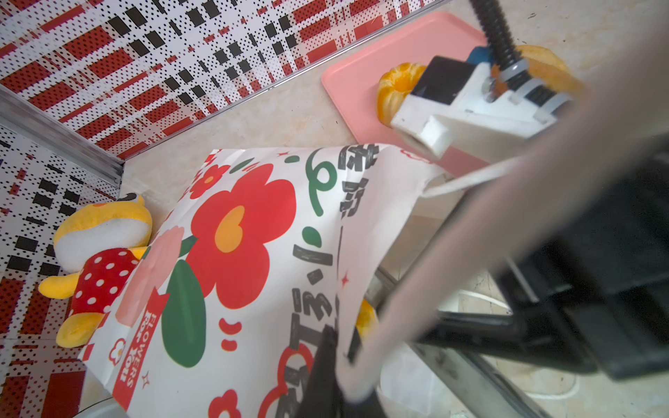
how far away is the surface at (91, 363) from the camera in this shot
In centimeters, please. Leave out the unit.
17

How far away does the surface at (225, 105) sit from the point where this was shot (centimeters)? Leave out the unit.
53

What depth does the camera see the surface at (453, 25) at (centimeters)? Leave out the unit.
43

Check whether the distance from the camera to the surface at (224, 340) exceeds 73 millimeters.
yes

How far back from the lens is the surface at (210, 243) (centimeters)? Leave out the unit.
16

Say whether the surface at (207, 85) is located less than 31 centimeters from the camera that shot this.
no

